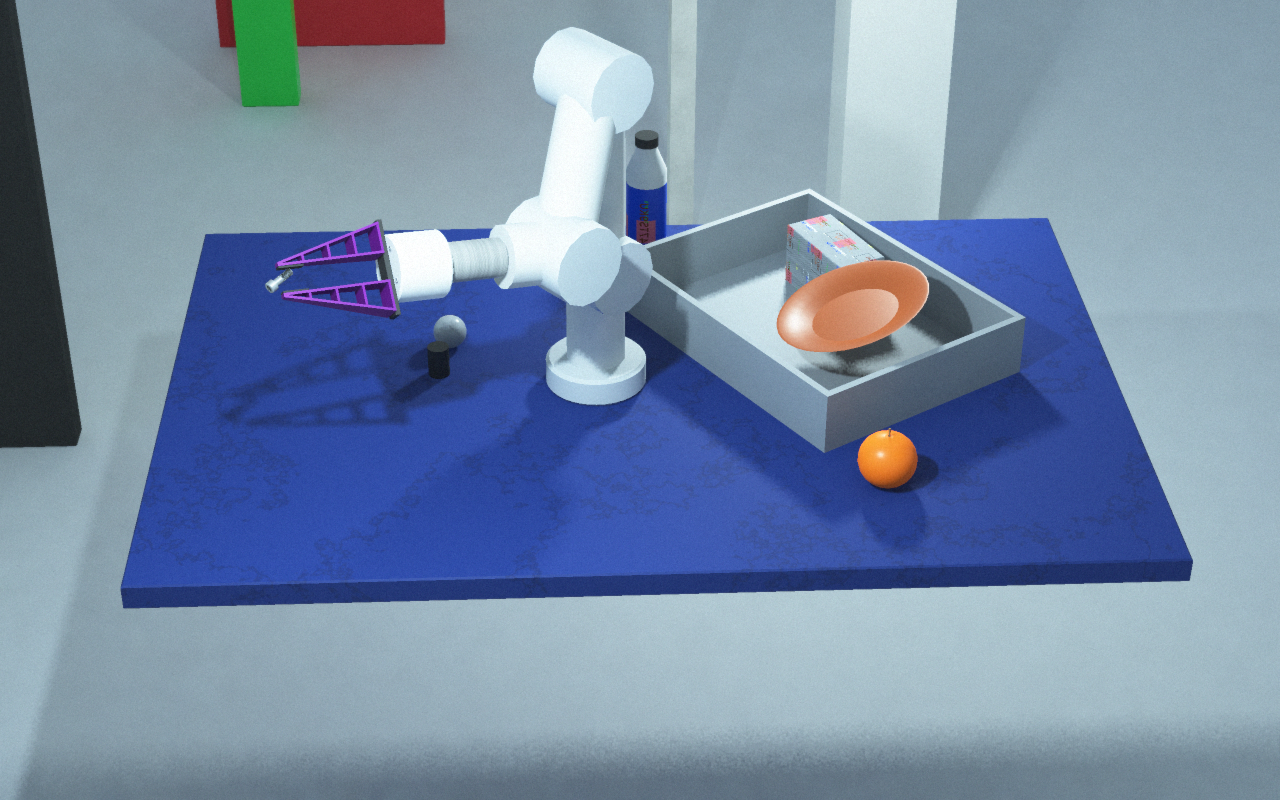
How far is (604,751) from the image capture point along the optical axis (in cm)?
310.9

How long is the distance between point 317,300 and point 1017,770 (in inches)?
51.81

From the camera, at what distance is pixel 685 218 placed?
4321 mm

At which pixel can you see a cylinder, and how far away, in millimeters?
(438, 359), 2644 millimeters

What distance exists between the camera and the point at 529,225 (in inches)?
93.61

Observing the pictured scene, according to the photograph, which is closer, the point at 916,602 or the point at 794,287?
the point at 794,287

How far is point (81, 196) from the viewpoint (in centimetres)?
449.2

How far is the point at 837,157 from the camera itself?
411.9 cm

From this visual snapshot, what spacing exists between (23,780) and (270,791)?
0.34 m

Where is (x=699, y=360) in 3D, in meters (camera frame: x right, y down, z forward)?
(0.071, -0.047, 2.688)

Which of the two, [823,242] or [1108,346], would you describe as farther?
[1108,346]

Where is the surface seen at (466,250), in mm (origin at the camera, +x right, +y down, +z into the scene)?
(-180, -155, 2341)

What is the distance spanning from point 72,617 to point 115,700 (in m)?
0.21

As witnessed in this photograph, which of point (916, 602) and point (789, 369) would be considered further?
point (916, 602)

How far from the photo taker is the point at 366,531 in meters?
2.40

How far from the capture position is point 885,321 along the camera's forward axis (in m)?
2.61

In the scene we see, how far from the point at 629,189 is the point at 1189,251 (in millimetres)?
1795

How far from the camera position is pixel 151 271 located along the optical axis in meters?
4.24
